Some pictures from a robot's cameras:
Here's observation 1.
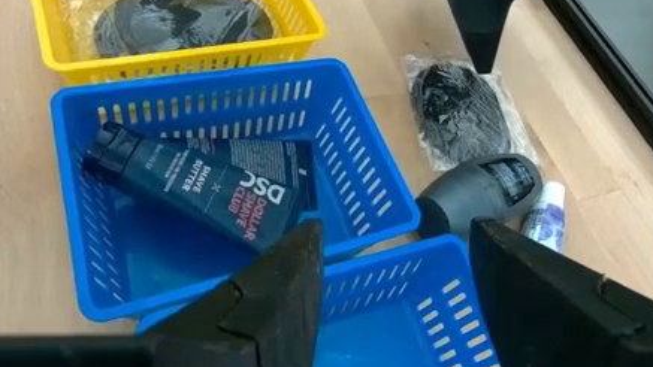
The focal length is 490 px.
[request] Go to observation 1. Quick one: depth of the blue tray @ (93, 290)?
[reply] 19.2 cm
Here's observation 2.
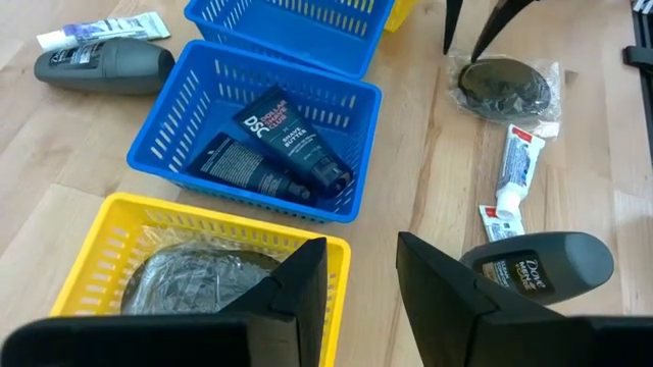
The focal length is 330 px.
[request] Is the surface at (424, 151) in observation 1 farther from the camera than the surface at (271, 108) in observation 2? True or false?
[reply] true
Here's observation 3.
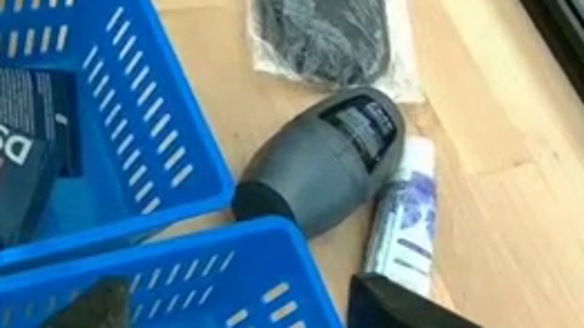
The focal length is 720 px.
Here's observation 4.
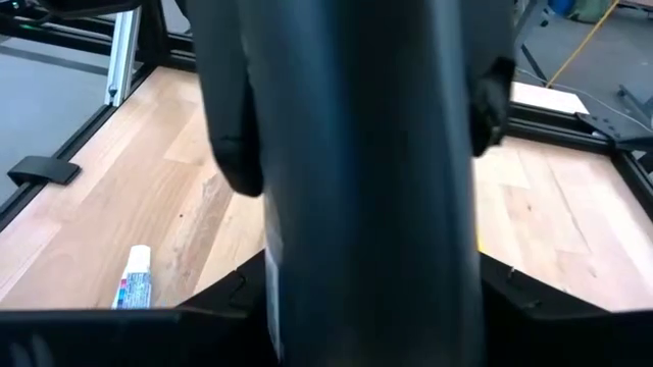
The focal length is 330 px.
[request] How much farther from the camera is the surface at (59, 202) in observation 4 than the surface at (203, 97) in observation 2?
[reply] 5.1 cm
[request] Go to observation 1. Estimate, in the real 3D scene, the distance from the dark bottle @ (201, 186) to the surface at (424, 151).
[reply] 16.8 cm
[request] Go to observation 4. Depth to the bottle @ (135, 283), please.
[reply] 26.5 cm
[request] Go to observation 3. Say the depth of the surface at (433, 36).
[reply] 42.4 cm
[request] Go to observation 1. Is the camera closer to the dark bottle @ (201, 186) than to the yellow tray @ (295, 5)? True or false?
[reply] true
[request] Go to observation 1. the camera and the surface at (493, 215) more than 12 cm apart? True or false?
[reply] true
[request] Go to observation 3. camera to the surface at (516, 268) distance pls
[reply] 36.5 cm
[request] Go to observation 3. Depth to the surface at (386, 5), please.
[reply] 41.8 cm
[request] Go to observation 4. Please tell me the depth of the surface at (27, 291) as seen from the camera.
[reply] 26.7 cm
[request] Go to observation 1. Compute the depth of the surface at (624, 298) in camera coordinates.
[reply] 6.7 cm
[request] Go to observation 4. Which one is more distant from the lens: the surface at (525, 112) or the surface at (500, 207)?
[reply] the surface at (525, 112)
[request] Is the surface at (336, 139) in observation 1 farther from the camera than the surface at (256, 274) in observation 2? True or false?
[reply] true
